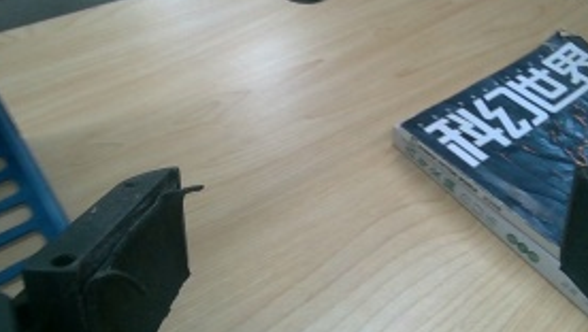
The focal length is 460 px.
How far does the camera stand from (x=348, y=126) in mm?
324

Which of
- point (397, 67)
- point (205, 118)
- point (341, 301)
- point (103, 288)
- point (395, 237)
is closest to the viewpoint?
point (103, 288)

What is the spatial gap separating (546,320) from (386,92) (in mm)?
193

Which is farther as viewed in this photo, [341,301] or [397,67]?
[397,67]

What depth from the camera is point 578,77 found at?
324 mm

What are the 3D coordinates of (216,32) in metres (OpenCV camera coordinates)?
(-0.067, -0.116, 0.406)

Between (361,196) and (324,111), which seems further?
(324,111)

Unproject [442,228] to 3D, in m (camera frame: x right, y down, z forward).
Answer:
(0.086, 0.036, 0.264)

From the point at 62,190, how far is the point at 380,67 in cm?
24.7

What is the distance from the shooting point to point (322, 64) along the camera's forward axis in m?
0.375

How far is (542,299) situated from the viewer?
23.2cm

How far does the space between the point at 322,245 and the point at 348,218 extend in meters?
0.025

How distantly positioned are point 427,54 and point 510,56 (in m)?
0.074

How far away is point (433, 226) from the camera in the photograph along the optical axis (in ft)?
0.870

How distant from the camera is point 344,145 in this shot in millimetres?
311

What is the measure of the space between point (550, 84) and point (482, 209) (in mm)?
128

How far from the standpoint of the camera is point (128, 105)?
0.339 metres

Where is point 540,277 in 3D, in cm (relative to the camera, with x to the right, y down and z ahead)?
(13.4, 6.1, 24.1)

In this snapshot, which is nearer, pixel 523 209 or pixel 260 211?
pixel 523 209

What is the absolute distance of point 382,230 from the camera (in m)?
0.263

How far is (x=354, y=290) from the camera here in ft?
0.779

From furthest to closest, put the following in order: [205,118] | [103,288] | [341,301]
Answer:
[205,118]
[341,301]
[103,288]

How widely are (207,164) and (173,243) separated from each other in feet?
0.699
